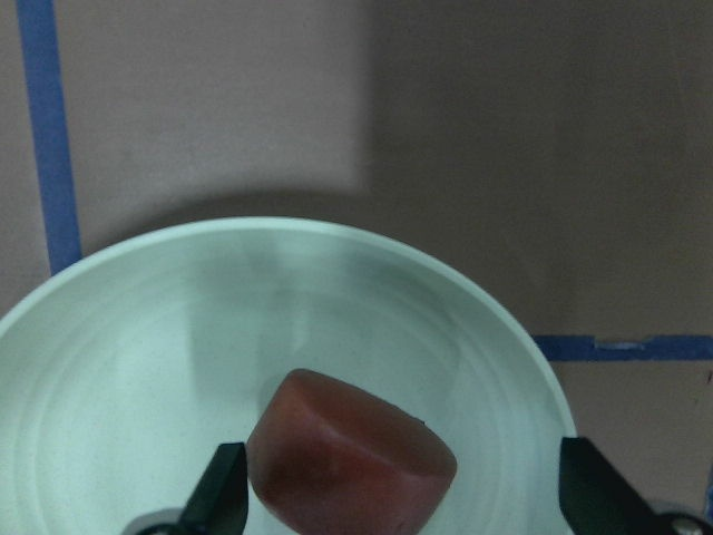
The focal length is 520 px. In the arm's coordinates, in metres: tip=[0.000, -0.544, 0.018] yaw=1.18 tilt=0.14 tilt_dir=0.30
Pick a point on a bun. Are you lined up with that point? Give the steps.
Bun: pixel (351, 461)
Spot straight below the gripper: (399, 454)
Error right in the image: about -0.015 m
Error up in the image: about 0.010 m
Image right, in the arm's axes = (cos(yaw), sin(yaw)) = (cos(1.18), sin(1.18)) = (0.381, 0.925)
Image up, in the arm's axes = (-sin(yaw), cos(yaw)) = (-0.925, 0.381)
Move = error right * image right + error up * image up = -0.015 * (0.381, 0.925) + 0.010 * (-0.925, 0.381) = (-0.015, -0.010) m
Target = tip + move = (0.000, -0.544) + (-0.015, -0.010) = (-0.015, -0.554) m
Length of the move = sqrt((-0.015)^2 + (-0.010)^2) = 0.018 m
Lined up (within 0.02 m)? 0.018 < 0.02, so yes
